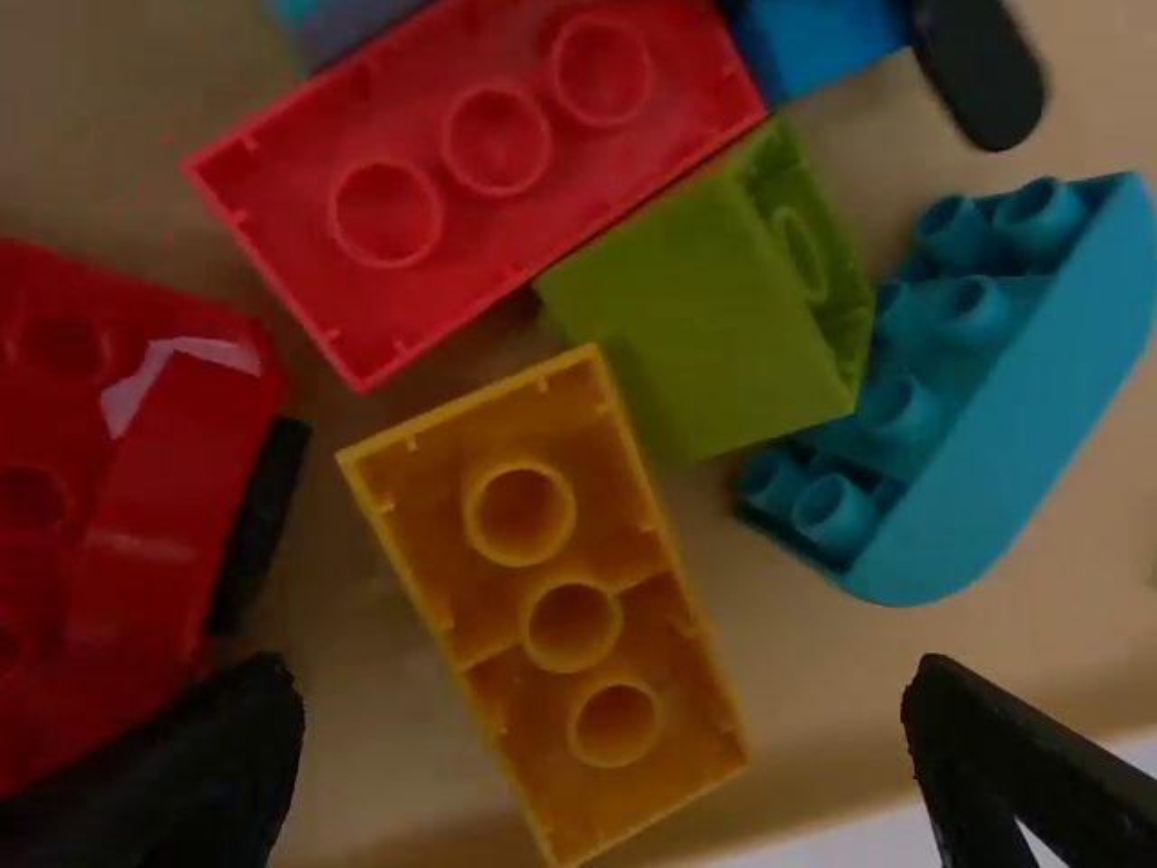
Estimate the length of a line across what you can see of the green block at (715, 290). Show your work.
Physical size ≈ 3.2 cm
Edges: (656, 203), (808, 426)
Size in pixels = √((808 - 656)² + (426 - 203)²) = 270 px
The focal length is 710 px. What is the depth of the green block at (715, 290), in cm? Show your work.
Distance = focal length · physical size / size in pixels = 710 · 3.2 / 270 = 8.4 cm
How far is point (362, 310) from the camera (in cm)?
8.5
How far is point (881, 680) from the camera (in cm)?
13.2
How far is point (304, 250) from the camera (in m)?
0.08
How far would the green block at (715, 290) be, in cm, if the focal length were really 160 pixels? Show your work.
Distance = focal length · physical size / size in pixels = 160 · 3.2 / 270 = 1.9 cm
